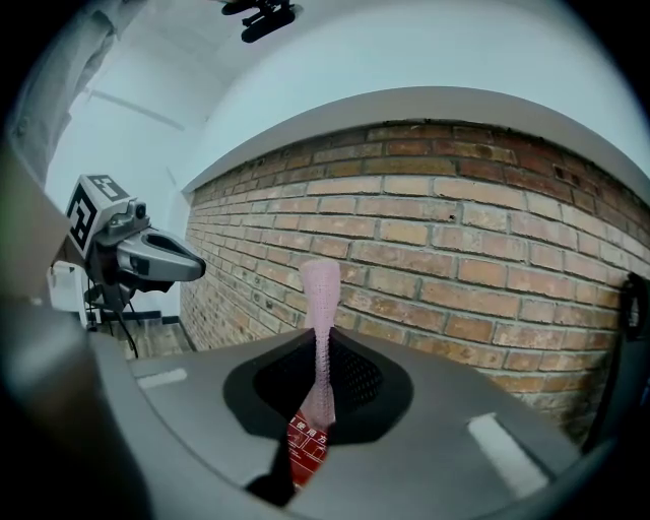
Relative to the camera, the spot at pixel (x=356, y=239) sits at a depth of 38 cm.
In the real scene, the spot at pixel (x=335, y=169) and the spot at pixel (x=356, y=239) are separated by 23 cm, point to point.
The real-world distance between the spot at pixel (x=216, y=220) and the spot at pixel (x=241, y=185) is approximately 30 cm.
